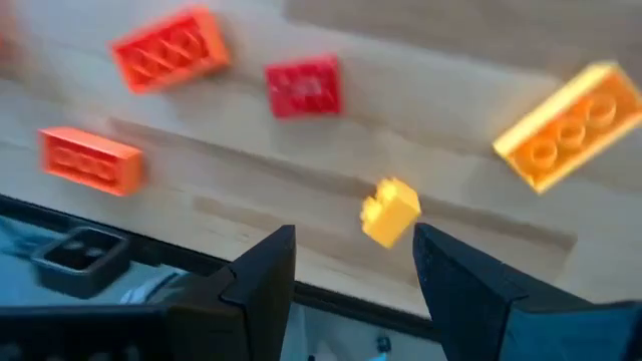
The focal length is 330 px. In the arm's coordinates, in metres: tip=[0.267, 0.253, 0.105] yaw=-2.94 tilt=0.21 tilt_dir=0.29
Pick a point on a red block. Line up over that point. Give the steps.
Red block: at (304, 85)
Going straight down, the gripper lands at: (380, 147)
Gap right in the picture ≈ -0.046 m
Gap up in the picture ≈ 0.039 m
Picture right, in the arm's axes = (cos(yaw), sin(yaw)) = (cos(-2.94), sin(-2.94)) = (-0.980, -0.200)
Picture up, in the arm's axes = (-sin(yaw), cos(yaw)) = (0.200, -0.980)
Move = gap right · picture right + gap up · picture up = -0.046 · (-0.980, -0.200) + 0.039 · (0.200, -0.980) = (0.053, -0.029) m
New position = tip + move = (0.267, 0.253) + (0.053, -0.029) = (0.320, 0.224) m
Distance to move = √(0.053² + (-0.029)²) = 0.060 m
Lined up to begin with (within 0.02 m)? 0.060 ≥ 0.02, so no
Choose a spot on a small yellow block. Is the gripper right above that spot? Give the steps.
Small yellow block: at (389, 210)
Going straight down, the gripper lands at: (380, 147)
Gap right in the picture ≈ 0.009 m
Gap up in the picture ≈ -0.028 m
Picture right, in the arm's axes = (cos(yaw), sin(yaw)) = (cos(-2.94), sin(-2.94)) = (-0.980, -0.200)
Picture up, in the arm's axes = (-sin(yaw), cos(yaw)) = (0.200, -0.980)
Move = gap right · picture right + gap up · picture up = 0.009 · (-0.980, -0.200) + (-0.028) · (0.200, -0.980) = (-0.014, 0.026) m
New position = tip + move = (0.267, 0.253) + (-0.014, 0.026) = (0.253, 0.279) m
Distance to move = √((-0.014)² + 0.026²) = 0.030 m
Lined up (within 0.02 m)? 0.030 ≥ 0.02, so no
